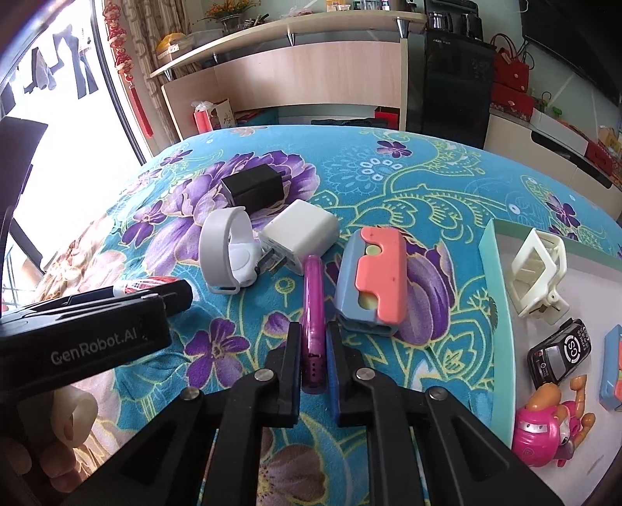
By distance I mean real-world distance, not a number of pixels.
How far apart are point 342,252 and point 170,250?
151 millimetres

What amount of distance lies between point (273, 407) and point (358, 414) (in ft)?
0.09

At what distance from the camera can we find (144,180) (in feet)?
1.02

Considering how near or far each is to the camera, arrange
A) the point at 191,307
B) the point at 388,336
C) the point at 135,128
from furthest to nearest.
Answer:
the point at 135,128
the point at 191,307
the point at 388,336

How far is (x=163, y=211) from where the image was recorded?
0.777 ft

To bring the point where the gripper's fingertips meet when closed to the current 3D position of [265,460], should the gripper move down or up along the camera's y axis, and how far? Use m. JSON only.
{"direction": "down", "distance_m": 0.061}

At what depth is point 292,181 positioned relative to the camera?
23.5 cm

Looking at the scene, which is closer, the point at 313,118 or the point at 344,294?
the point at 344,294

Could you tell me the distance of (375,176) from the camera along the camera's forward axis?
0.714 feet

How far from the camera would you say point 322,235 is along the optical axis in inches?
6.01

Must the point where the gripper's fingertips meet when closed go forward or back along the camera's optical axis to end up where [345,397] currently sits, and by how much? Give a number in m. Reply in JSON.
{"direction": "back", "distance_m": 0.061}

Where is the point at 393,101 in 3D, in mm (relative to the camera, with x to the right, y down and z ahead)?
(450, -895, 994)

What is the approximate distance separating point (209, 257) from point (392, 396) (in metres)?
0.12

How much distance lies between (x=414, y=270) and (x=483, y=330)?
6.3 cm

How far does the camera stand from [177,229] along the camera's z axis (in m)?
0.21

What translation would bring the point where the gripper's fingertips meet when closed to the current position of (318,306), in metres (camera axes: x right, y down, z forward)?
(0.003, -0.016, -0.007)

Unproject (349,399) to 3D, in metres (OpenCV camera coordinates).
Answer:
(0.013, 0.043, 0.068)

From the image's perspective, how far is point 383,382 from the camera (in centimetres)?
7.1

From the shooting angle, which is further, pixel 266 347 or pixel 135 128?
pixel 135 128

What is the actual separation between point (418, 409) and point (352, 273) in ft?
0.29

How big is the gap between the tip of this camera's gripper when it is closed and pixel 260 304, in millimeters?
40

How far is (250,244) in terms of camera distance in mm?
175

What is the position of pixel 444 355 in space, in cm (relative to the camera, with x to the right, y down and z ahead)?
(7.6, 5.0, 11.3)

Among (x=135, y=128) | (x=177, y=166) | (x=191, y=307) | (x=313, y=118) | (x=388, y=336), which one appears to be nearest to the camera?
(x=388, y=336)

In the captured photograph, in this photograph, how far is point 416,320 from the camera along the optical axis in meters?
0.13

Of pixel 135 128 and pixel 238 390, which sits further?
pixel 135 128

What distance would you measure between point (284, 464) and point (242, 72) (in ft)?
5.60
